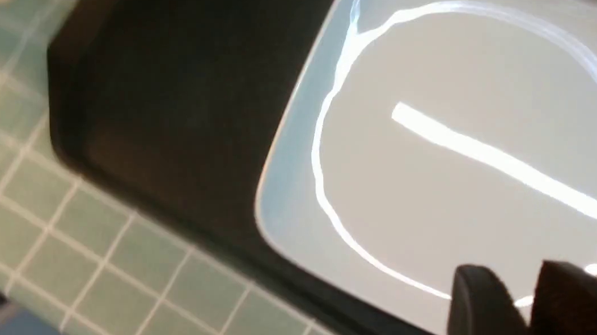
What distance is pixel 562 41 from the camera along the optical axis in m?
0.323

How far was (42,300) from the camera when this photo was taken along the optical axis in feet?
1.143

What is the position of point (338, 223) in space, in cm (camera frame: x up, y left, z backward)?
(-3.6, -2.6, -32.5)

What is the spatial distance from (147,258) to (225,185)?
0.070 m

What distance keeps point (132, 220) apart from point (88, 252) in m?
0.036

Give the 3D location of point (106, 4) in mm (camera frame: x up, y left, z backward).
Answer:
(114, 133, -366)

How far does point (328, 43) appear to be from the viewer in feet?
1.103

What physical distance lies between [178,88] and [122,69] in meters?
0.042

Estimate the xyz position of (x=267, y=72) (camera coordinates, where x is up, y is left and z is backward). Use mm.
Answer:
(64, 20, -346)

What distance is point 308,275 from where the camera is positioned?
32.6cm

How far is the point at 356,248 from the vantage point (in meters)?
0.322

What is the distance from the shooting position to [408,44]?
336mm

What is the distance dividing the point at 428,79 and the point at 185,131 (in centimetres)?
16.4

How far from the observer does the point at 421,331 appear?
0.313 meters

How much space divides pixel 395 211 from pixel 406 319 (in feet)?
0.217

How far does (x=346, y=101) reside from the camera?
335mm

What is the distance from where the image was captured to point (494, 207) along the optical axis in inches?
12.43

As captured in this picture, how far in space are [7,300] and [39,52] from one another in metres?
0.170
